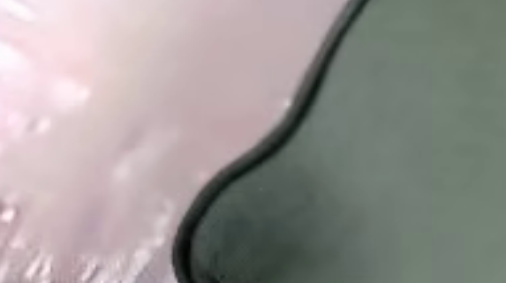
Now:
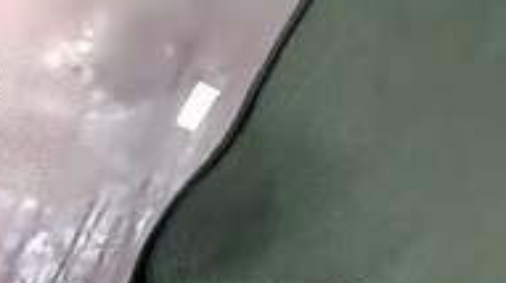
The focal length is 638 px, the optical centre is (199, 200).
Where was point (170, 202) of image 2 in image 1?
moved
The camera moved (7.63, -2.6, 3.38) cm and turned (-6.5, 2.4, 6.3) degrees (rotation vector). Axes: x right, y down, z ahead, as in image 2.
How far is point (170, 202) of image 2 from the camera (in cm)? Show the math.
Match in image 1: it moved, so can't triangulate
Depth ≈ 19.2 cm
